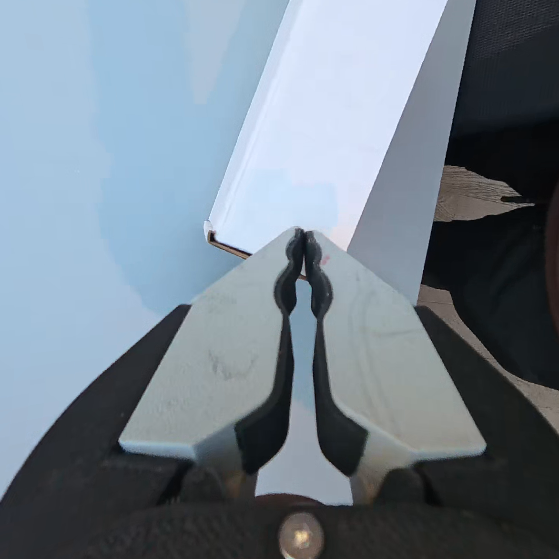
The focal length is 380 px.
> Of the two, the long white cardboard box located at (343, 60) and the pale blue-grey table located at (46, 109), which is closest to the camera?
long white cardboard box
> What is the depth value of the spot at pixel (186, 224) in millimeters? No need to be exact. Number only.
246
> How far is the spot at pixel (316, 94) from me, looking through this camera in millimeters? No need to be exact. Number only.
146
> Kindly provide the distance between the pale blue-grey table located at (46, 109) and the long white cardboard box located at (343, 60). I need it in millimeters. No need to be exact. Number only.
170
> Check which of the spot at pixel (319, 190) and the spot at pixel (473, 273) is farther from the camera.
spot at pixel (473, 273)
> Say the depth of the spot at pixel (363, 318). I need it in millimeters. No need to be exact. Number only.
90
